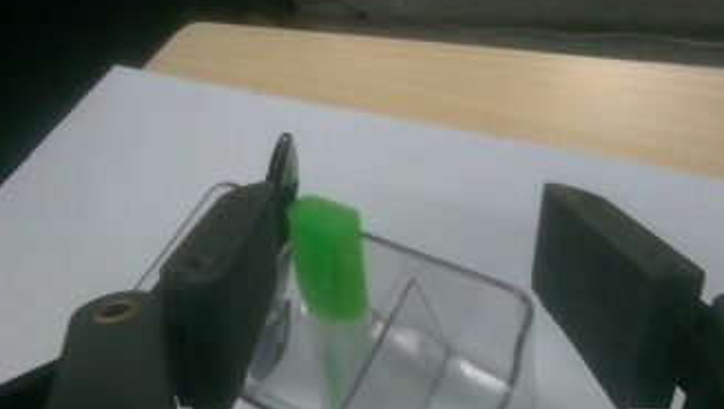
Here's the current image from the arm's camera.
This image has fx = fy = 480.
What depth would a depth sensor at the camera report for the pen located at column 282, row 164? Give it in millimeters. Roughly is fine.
approximately 142 mm
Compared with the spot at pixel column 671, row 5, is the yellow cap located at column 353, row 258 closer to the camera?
yellow cap not found
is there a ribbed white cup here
nope
